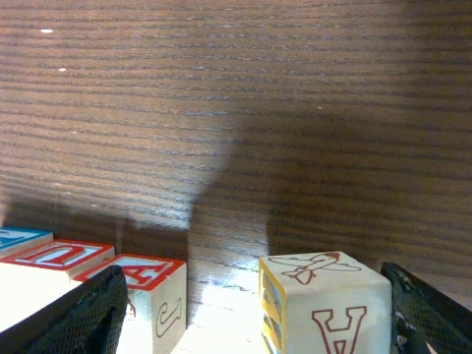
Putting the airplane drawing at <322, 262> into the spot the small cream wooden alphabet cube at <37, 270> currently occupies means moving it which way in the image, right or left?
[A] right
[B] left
[B] left
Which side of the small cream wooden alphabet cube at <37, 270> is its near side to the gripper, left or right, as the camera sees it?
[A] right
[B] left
[A] right
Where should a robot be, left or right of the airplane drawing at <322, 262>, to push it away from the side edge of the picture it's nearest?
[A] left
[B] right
[B] right
